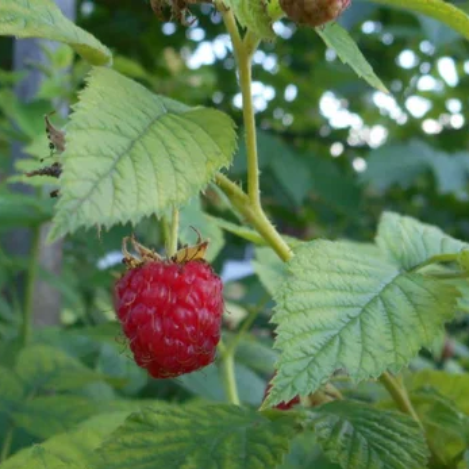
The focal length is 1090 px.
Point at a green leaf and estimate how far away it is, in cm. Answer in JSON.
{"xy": [195, 452], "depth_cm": 22.1}
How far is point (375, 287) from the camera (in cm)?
21.7
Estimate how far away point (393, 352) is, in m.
0.20
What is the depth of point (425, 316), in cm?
21.0
